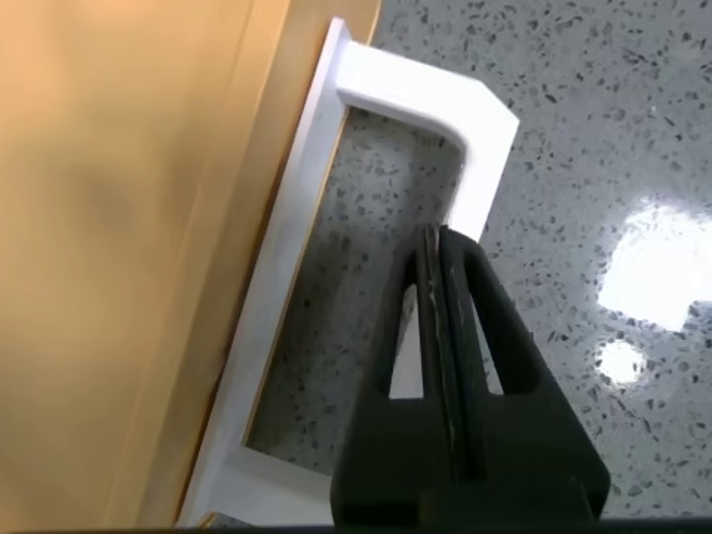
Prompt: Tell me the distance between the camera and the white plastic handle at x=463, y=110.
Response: 13.0 centimeters.

